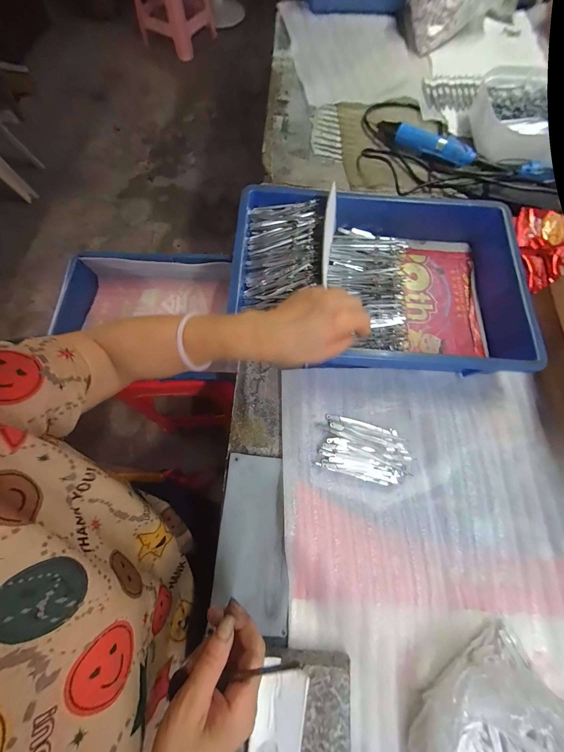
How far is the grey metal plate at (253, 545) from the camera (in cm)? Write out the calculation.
Endpoints: (271, 457), (263, 636)
Actual span: about 22.8 cm
Span in pixels = sqrt((271 - 263)^2 + (636 - 457)^2) = 179 px
Focal length: about 260 px
Depth = focal length * actual span / span in pixels = 260 * 22.8 / 179 = 33.1 cm
